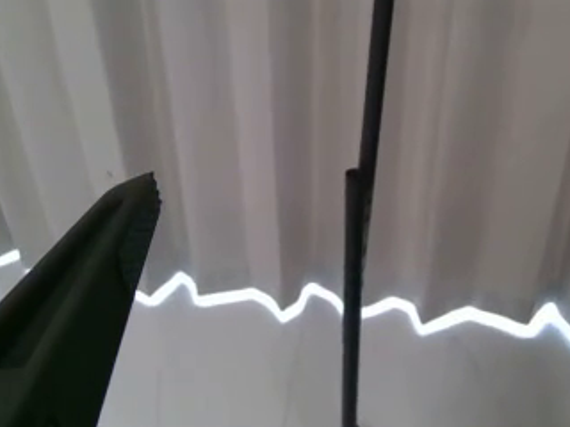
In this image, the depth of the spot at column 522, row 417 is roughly 121.0 cm.
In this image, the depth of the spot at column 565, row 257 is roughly 127.5 cm.
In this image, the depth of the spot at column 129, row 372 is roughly 132.0 cm.
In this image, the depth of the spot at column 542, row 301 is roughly 134.9 cm.
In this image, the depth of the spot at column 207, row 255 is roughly 141.3 cm.
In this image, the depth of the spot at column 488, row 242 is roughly 129.1 cm.
